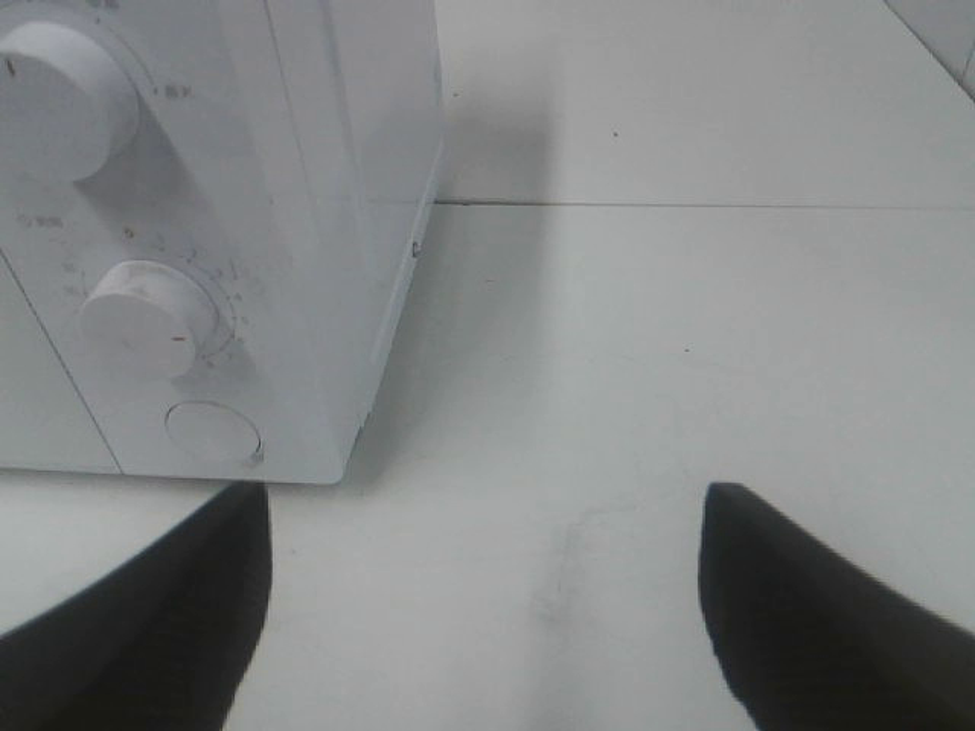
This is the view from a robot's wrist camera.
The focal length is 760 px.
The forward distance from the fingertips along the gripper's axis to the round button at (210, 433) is 157 millimeters.
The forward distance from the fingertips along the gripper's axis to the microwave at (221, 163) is 118 millimeters.
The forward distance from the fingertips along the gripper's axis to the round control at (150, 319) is 121 millimeters.
